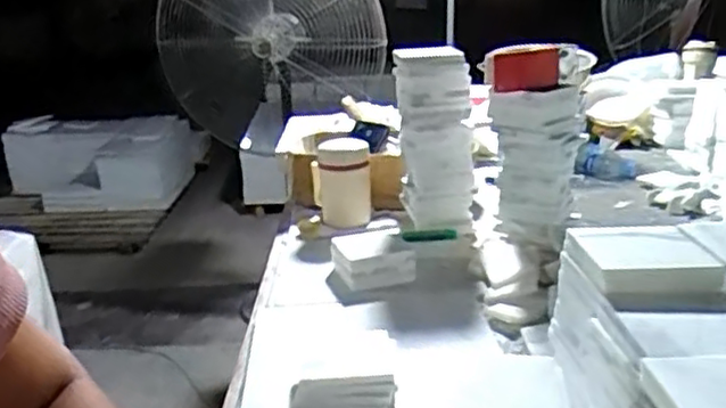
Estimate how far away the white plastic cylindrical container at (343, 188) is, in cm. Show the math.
Edges: (342, 137), (344, 228)
Actual span ≈ 16.4 cm
Span in pixels = sqrt((344 - 342)^2 + (228 - 137)^2) = 91 px
Focal length ≈ 760 px
Depth = focal length * actual span / span in pixels = 760 * 16.4 / 91 = 137.0 cm
